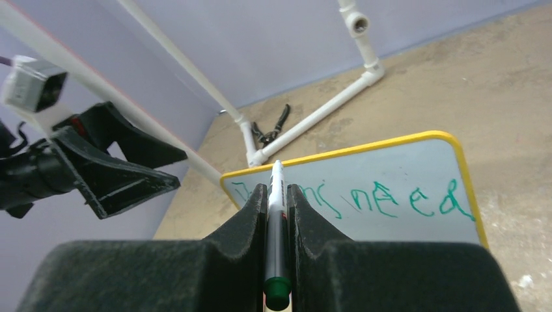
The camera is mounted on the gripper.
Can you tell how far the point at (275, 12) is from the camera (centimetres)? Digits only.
71.0
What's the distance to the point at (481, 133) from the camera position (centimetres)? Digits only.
43.4
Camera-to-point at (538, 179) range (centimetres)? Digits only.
35.7
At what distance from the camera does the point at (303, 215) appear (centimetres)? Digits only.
10.7
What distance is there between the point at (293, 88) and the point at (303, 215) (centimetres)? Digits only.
81.1
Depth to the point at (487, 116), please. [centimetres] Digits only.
44.4
